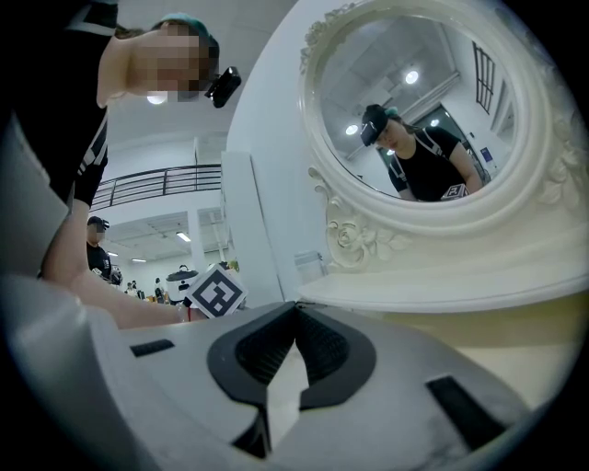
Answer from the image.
Pixel (x=366, y=260) vs pixel (x=328, y=263): is the first one farther from the camera?

No.

Between pixel (x=254, y=208) and pixel (x=308, y=184), which is nearer the lens?

pixel (x=308, y=184)

Estimate the real-world distance between pixel (x=308, y=184) and pixel (x=331, y=119). Report lengths in mm. A rough figure will do. Leave out the unit.

239

How far is pixel (x=259, y=107) from where the picture was taken, in mm? A rough figure will do. Leave out the unit.

822

Find the depth of pixel (x=331, y=119). Report lengths in mm. A rough figure will do. Leave out the unit.

349

